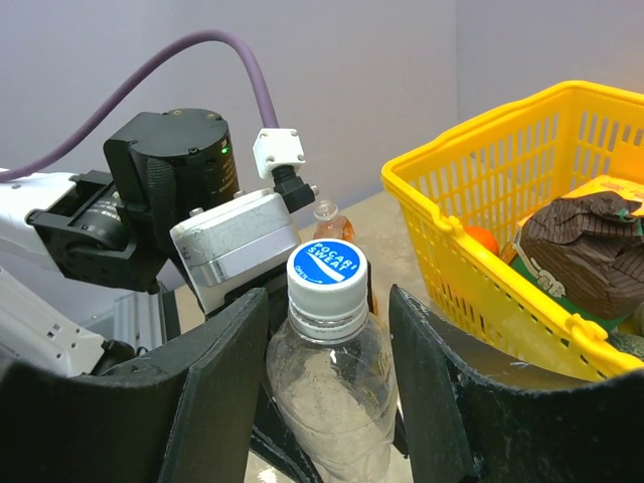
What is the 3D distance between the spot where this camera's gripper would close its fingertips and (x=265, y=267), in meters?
0.030

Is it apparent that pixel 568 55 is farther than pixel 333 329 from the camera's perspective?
Yes

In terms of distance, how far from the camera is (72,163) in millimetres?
631

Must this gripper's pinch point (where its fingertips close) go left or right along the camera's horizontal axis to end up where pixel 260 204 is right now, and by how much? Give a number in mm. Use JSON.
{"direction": "left", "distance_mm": 26}

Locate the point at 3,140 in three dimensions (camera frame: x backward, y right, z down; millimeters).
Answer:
(-580, -485, -159)

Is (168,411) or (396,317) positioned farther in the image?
(396,317)

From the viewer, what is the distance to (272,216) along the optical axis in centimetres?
15.8

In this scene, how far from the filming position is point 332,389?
0.154 m

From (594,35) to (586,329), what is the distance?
46.8cm

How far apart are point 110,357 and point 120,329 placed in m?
0.264

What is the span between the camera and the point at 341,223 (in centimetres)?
52.0

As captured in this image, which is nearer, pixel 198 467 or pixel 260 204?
pixel 198 467

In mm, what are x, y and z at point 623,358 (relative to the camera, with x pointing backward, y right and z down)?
(-248, 186, 70)

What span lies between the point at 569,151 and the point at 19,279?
93.7cm

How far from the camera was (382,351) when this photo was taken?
15.5 cm

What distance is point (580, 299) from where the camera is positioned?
1.081 ft

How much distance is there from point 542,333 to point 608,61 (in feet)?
1.377

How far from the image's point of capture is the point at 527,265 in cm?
36.0

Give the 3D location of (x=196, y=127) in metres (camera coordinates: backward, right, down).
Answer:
(-0.222, -0.075, -0.068)

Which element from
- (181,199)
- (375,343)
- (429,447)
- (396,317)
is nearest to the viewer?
(429,447)

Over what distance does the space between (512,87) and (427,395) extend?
75.4cm

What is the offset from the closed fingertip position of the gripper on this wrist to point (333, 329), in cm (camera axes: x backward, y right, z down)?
(0.7, 0.3, 1.2)

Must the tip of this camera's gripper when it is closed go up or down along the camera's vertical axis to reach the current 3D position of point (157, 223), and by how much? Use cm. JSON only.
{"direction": "up", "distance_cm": 3.2}

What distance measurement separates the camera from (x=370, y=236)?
767 mm

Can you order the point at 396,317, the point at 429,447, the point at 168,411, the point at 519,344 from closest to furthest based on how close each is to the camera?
the point at 168,411 < the point at 429,447 < the point at 396,317 < the point at 519,344

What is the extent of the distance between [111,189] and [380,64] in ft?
1.984

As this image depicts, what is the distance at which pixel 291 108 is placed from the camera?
723 millimetres
